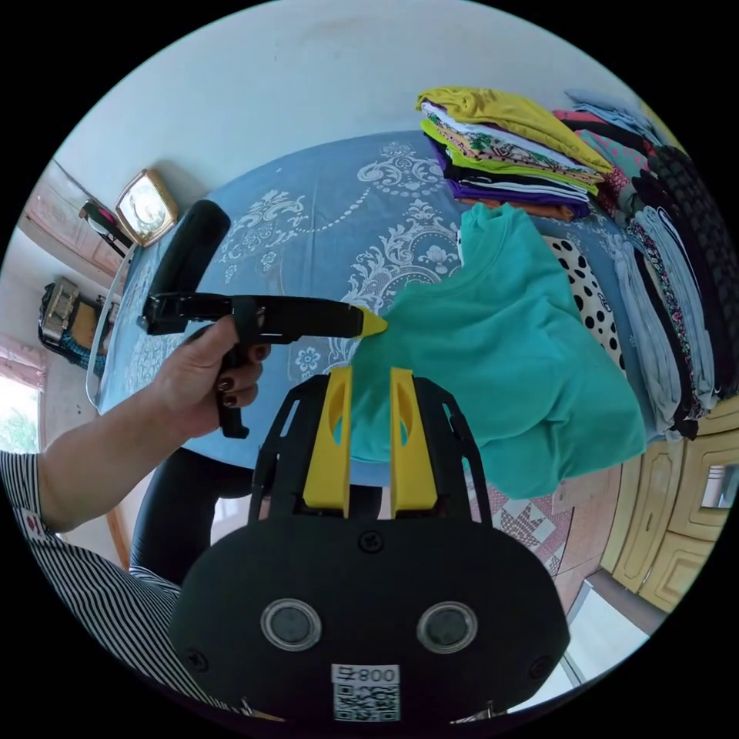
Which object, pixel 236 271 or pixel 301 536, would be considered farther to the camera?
pixel 236 271

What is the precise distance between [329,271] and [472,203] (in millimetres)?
391

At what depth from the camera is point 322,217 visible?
1.565ft

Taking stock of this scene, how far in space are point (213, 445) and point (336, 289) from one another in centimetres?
43.8

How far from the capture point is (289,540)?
4.4 centimetres

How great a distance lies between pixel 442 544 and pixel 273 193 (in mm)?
935

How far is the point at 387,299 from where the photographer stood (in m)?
0.387

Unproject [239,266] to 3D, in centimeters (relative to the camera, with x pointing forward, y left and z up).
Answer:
(50.0, 37.5, 30.9)

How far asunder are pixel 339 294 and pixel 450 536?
0.426m

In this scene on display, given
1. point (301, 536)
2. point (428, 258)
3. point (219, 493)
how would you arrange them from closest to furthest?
point (301, 536), point (428, 258), point (219, 493)

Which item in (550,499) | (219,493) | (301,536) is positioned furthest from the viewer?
(550,499)

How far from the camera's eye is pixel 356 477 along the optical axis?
1.093 feet

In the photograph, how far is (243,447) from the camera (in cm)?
38.0

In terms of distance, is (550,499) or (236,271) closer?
(236,271)

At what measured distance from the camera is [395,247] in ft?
1.345

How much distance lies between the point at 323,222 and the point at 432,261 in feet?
1.017

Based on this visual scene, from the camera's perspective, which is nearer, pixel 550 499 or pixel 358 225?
pixel 358 225

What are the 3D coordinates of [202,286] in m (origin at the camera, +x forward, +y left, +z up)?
(0.523, 0.537, 0.281)

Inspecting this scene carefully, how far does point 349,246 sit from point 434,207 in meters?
0.236

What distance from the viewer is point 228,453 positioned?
38.7cm

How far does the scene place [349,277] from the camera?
0.414 m

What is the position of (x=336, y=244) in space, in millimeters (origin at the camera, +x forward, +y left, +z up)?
(443, 84, 303)

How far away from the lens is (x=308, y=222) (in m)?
0.484
